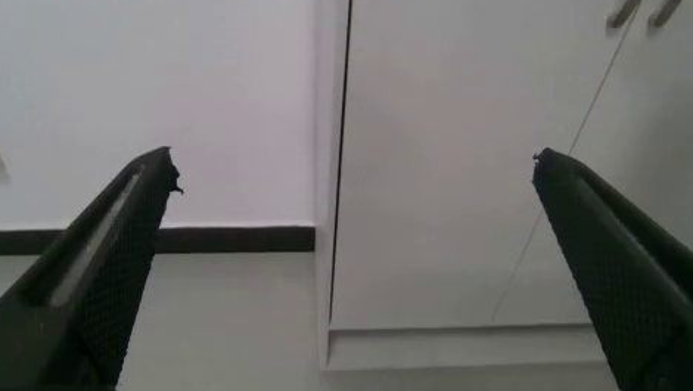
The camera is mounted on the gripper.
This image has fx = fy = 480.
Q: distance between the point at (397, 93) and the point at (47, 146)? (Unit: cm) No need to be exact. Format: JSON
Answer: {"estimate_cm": 59}
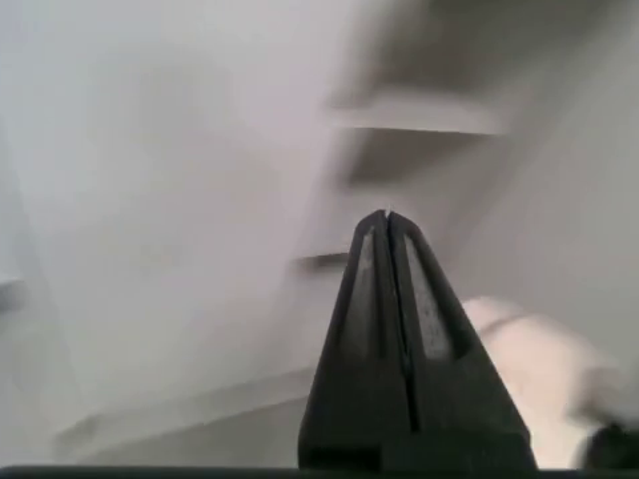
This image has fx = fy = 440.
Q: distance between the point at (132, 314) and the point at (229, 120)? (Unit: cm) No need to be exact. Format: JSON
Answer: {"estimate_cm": 17}
